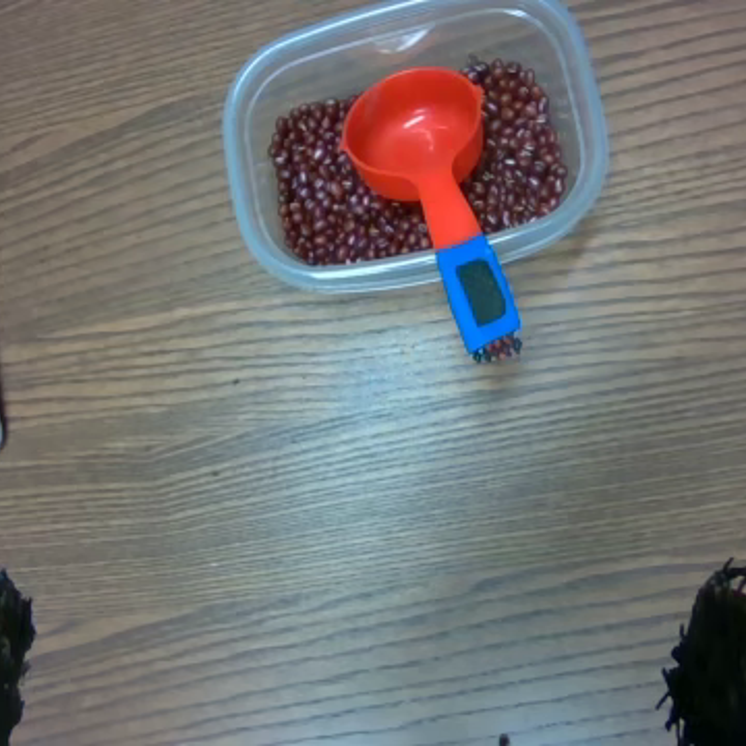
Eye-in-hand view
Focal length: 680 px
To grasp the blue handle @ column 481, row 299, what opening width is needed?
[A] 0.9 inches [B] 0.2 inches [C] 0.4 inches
[A]
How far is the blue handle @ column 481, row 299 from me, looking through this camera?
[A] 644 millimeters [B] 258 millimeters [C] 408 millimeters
[B]
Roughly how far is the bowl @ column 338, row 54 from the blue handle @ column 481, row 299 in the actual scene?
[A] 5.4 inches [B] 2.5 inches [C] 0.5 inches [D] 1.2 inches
[A]
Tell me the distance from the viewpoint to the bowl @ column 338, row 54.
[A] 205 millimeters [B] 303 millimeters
[B]
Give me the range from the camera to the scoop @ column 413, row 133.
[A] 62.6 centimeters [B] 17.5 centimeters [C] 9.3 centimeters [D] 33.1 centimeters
[D]
